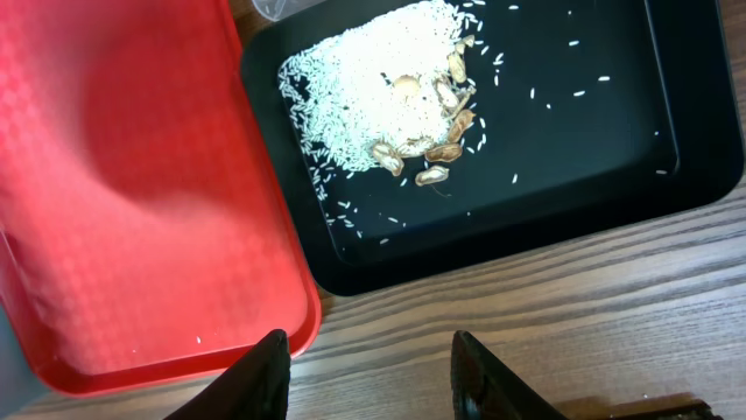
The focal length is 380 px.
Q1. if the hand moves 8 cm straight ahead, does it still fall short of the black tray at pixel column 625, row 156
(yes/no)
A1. Yes.

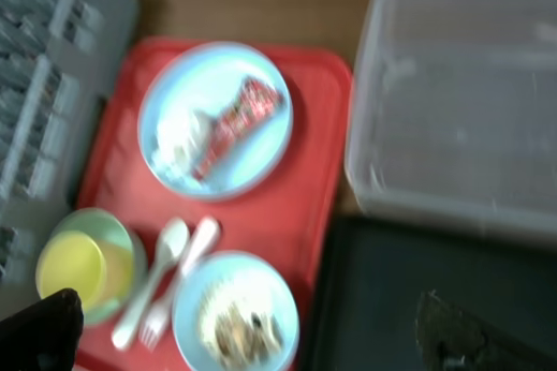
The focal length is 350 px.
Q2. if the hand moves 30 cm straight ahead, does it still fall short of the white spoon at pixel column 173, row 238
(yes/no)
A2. No.

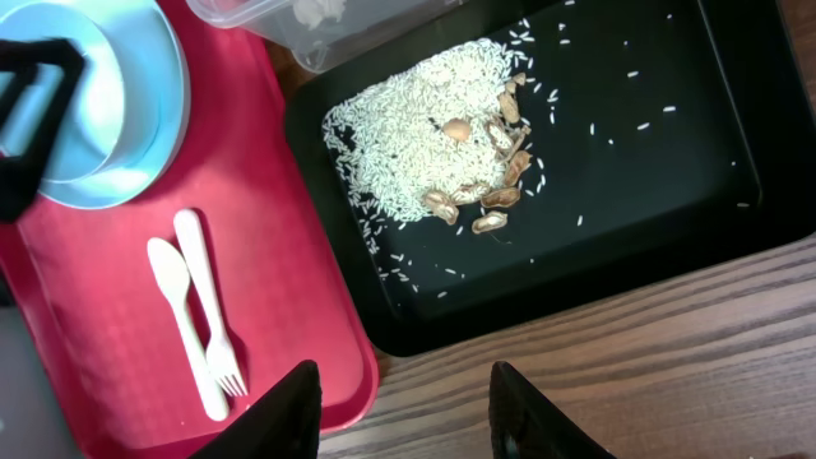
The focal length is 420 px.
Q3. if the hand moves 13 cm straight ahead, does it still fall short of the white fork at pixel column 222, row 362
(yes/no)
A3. Yes.

